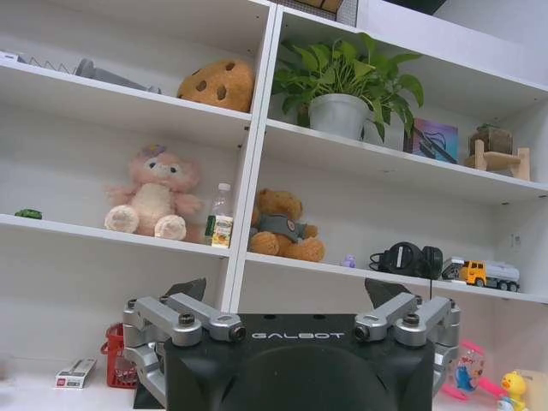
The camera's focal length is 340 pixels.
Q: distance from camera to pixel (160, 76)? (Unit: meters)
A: 1.063 meters
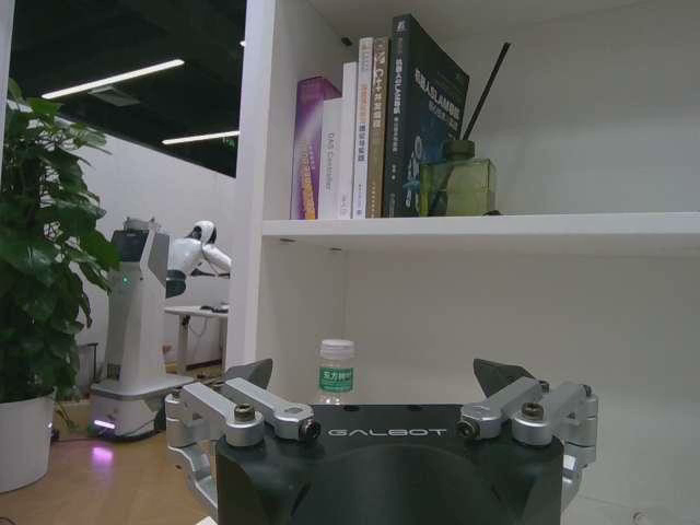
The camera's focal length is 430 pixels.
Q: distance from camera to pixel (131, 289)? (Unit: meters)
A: 2.585 meters
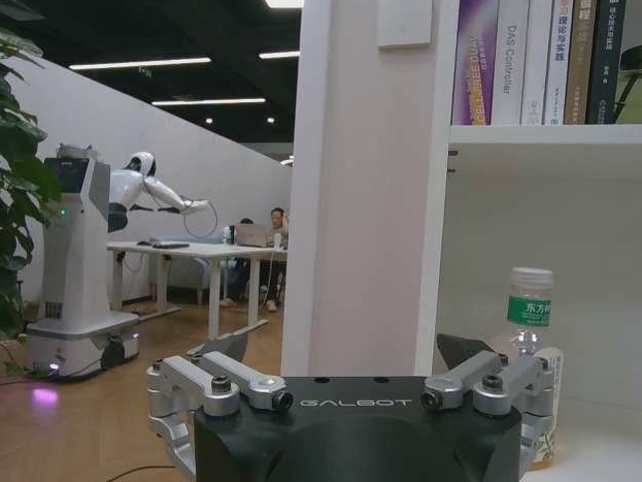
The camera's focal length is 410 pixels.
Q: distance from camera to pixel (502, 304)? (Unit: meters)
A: 0.623 meters
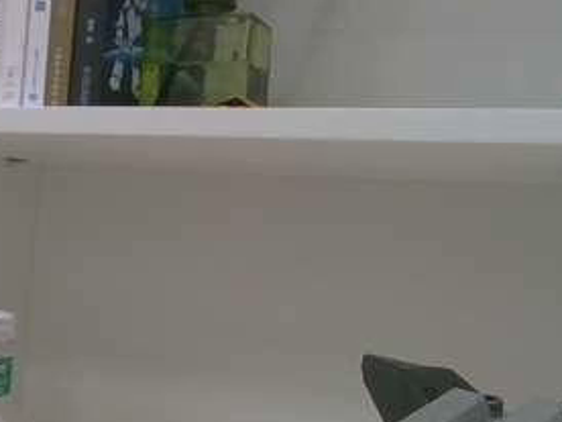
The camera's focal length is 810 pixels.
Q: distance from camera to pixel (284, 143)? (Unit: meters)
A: 0.489 meters
